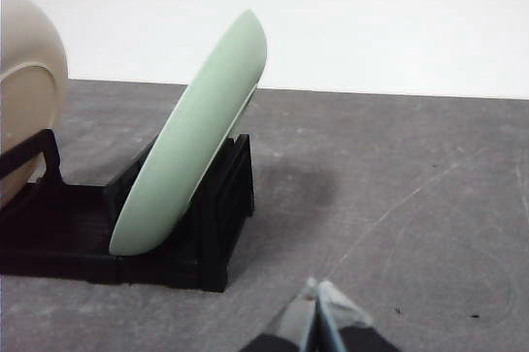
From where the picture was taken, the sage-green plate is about 0.240 m away.
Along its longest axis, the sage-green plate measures 0.173 m.
